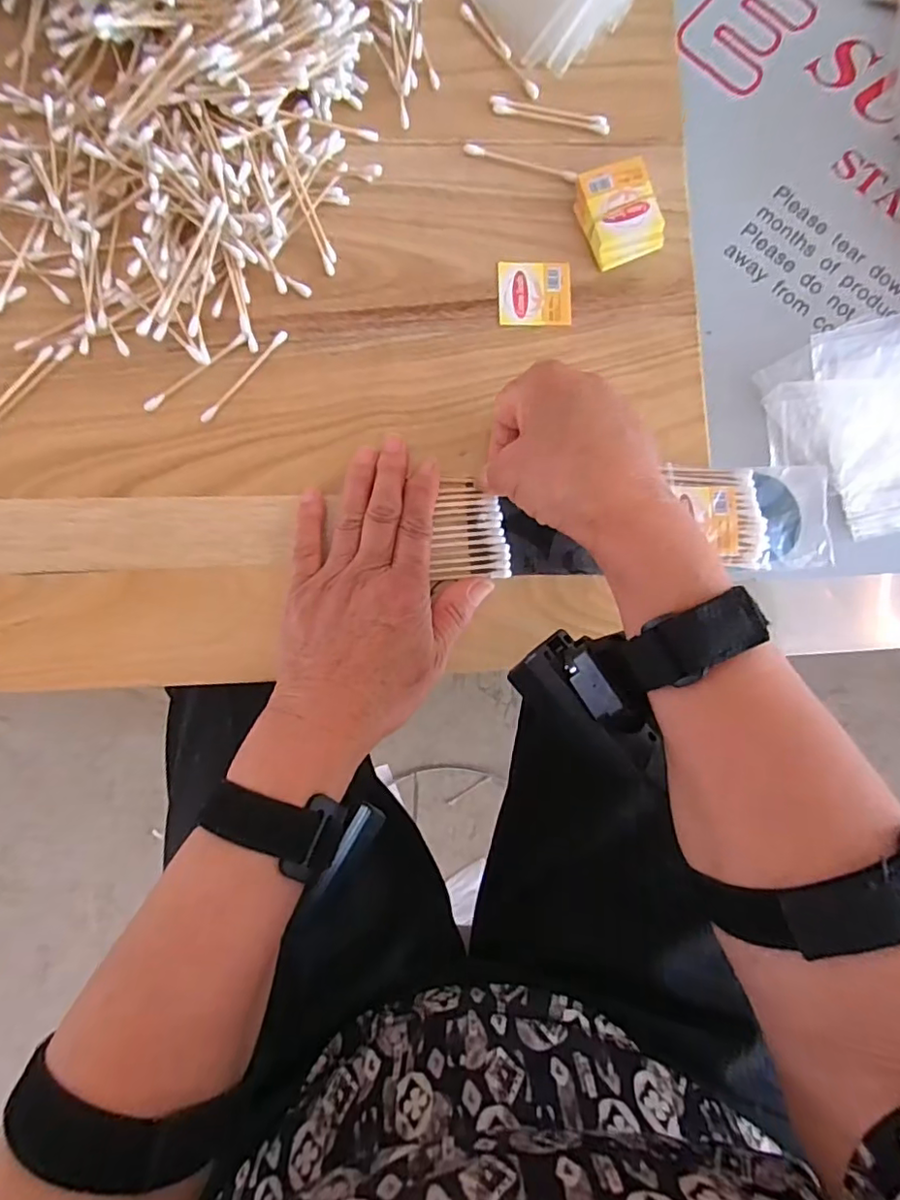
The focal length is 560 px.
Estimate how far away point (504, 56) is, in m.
0.34
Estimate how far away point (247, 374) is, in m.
0.32
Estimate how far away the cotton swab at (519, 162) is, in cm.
34.0
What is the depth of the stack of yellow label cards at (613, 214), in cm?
33.6
